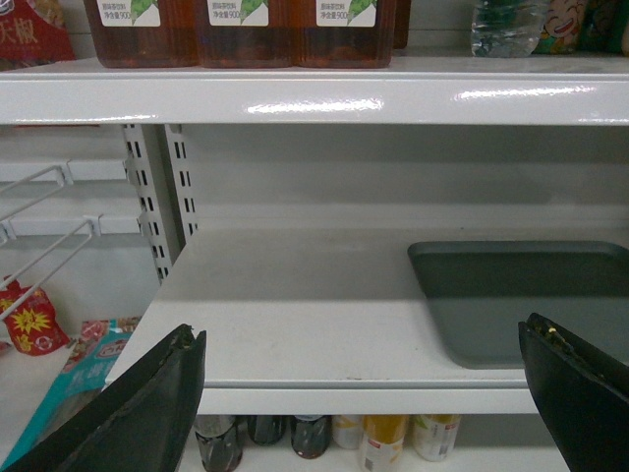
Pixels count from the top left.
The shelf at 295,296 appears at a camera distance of 53.1 cm.
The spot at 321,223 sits 69.2 cm from the camera.
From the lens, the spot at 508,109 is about 26.8 cm away.
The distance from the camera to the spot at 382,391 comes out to 39.7 cm.
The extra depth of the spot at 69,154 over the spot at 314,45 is 32.7 cm.
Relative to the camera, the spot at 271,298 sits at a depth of 52.7 cm.
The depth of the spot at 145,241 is 71.0 cm.
